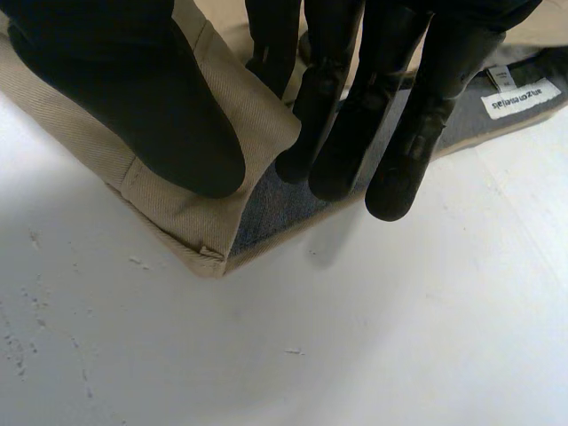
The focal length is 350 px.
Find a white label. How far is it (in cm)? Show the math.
Position in the image: (511, 102)
Edges: (518, 88), (525, 109)
Size in pixels = √((525 − 518)² + (109 − 88)²) = 22 px
True size ≈ 1.6 cm
Depth = focal length × true size ÷ size in pixels = 350 × 1.6 ÷ 22 = 25.5 cm
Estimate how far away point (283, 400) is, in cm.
12.6
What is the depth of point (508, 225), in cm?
20.0
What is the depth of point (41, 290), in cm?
11.0
